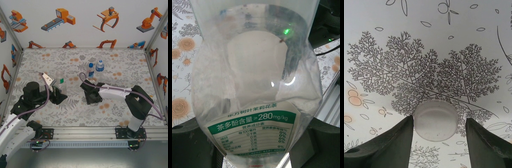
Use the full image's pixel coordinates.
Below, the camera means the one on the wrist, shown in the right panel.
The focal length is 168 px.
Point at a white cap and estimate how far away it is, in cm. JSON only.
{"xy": [435, 120], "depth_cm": 13.8}
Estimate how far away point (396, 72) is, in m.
0.133
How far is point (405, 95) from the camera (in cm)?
14.4
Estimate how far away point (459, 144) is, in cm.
17.5
